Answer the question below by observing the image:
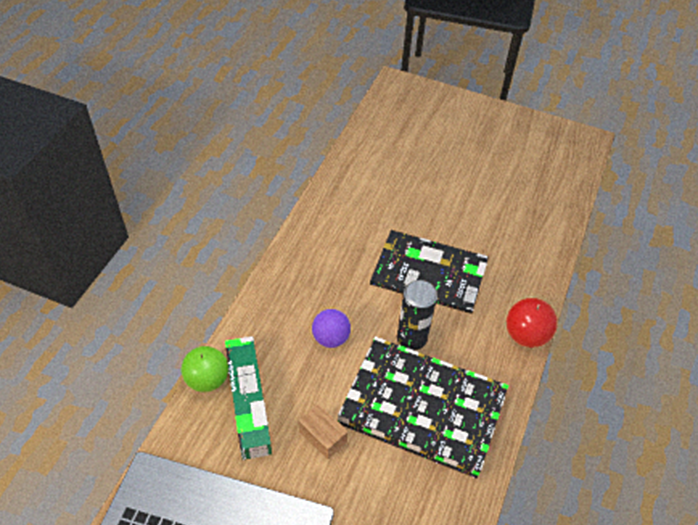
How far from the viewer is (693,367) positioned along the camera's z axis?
2.212 m

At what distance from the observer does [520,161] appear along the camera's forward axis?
1.522 metres

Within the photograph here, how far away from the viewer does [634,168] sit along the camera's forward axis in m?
2.762

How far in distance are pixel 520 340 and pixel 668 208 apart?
1711mm

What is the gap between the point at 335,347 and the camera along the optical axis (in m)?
1.195

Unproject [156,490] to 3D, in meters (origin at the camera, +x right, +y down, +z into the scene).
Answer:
(-0.280, 0.332, 1.041)

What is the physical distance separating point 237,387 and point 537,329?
49.3 cm

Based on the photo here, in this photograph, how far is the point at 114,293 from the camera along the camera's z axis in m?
2.312

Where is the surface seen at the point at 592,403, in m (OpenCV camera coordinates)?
(0.722, 0.417, 2.122)

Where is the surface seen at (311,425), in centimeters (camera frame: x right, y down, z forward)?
(-5.7, 24.7, 108.4)

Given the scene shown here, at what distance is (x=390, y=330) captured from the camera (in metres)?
1.245

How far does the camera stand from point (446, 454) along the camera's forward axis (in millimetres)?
1071

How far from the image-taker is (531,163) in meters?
1.520

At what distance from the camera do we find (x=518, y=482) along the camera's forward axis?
1.959 metres
